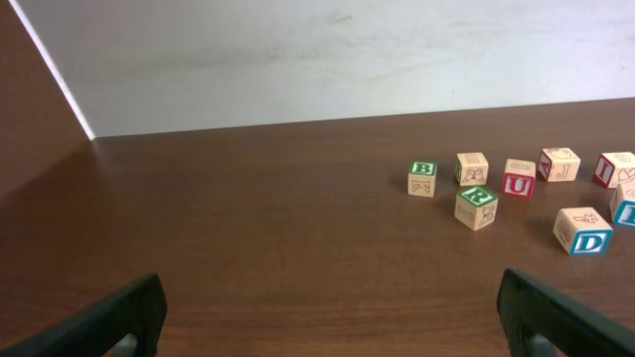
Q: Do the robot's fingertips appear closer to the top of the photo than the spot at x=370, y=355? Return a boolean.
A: True.
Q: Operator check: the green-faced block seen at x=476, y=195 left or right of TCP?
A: Right.
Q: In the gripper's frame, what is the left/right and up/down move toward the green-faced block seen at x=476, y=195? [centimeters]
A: Right: 14.6 centimeters and down: 10.4 centimeters.
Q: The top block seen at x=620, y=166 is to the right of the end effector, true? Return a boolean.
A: True
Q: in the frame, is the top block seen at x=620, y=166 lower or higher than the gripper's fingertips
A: Higher.
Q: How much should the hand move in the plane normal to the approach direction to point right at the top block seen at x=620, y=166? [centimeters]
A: Right: 30.9 centimeters and down: 8.5 centimeters.
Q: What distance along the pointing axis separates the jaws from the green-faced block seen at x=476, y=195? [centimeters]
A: 23.0 centimeters.
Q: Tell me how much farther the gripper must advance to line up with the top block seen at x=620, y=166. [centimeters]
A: 25.7 centimeters.
